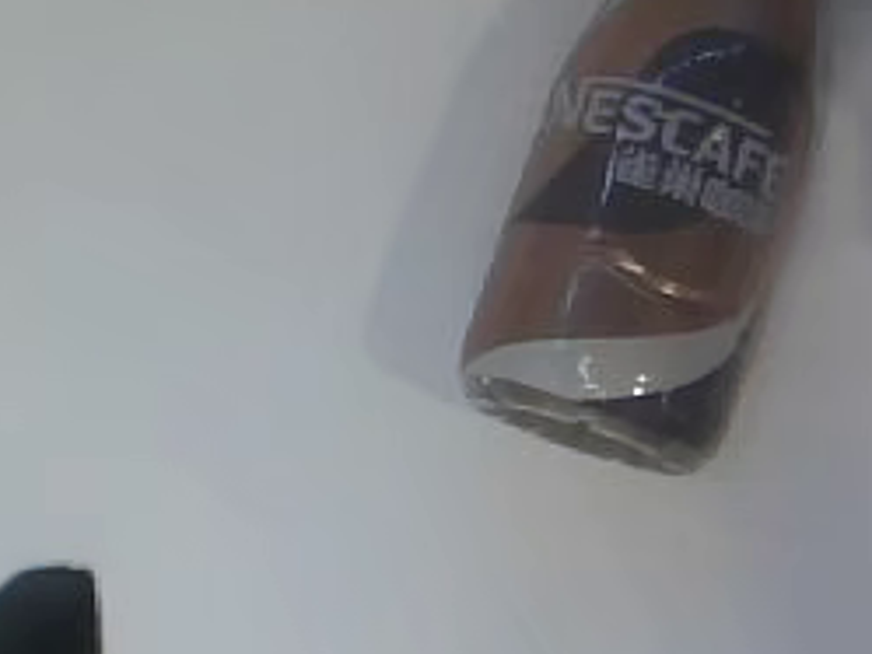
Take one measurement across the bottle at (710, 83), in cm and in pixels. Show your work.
Real size ≈ 5.1 cm
Edges: (584, 41), (813, 118)
Apparent size = √((813 − 584)² + (118 − 41)²) = 242 px
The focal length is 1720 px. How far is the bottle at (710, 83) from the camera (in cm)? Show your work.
Depth = focal length × real size / apparent size = 1720 × 5.1 / 242 = 36.2 cm
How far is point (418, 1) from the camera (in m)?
0.41
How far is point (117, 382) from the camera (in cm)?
39.6
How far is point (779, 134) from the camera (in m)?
0.35
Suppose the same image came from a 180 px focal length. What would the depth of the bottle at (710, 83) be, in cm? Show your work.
Depth = focal length × real size / apparent size = 180 × 5.1 / 242 = 3.8 cm
